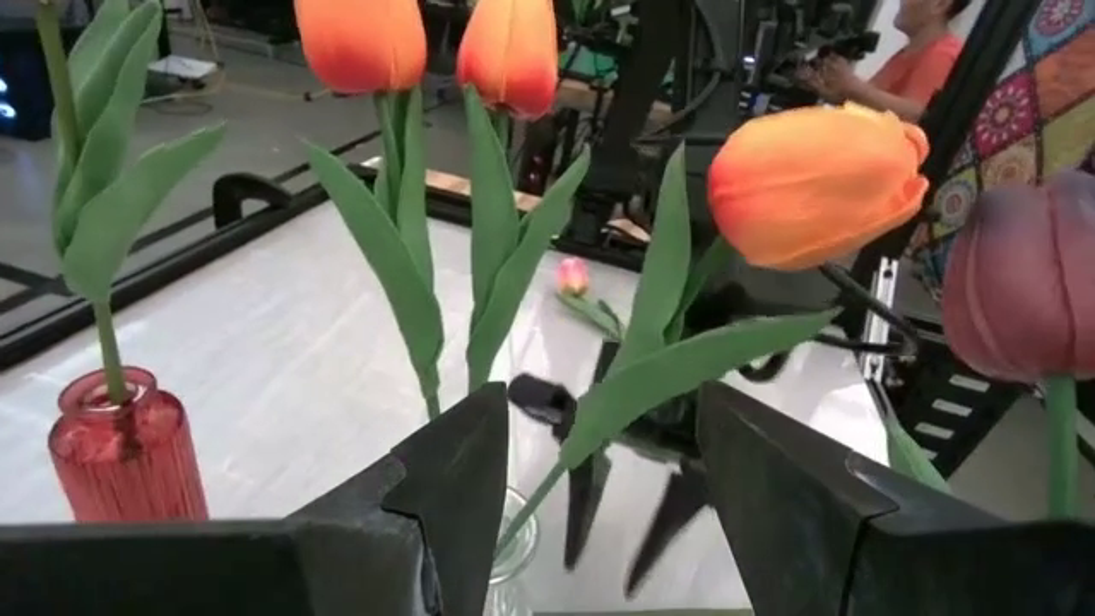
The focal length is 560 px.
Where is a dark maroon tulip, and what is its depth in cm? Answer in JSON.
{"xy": [1020, 264], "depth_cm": 11.1}
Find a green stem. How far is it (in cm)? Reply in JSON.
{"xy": [1058, 384], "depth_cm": 11.2}
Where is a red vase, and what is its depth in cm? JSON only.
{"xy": [120, 444], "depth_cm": 24.5}
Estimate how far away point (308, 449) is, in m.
0.406
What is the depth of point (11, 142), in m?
2.606
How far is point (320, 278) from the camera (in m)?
0.600
